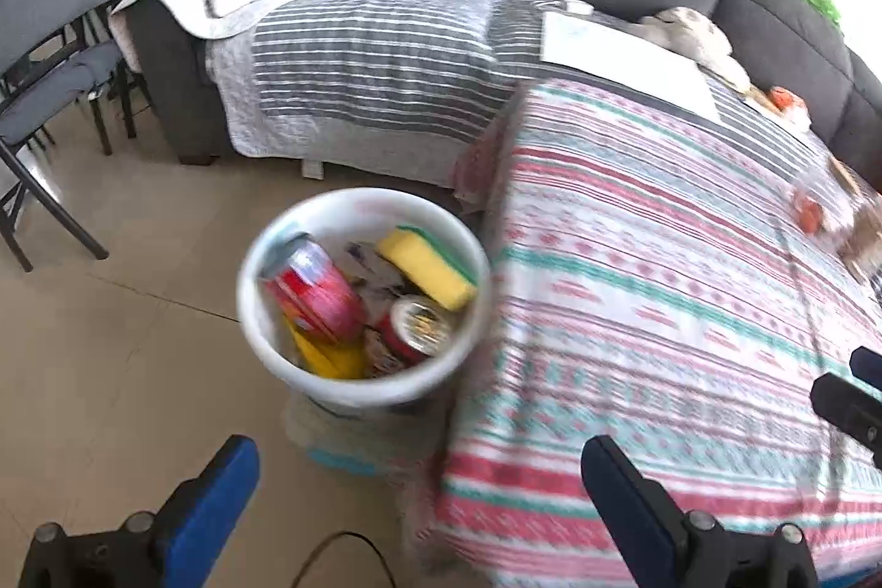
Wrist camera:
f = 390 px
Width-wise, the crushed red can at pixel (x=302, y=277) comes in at 5 cm.
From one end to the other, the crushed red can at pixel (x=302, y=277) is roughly 9 cm.
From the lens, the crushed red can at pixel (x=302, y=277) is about 26 cm away.
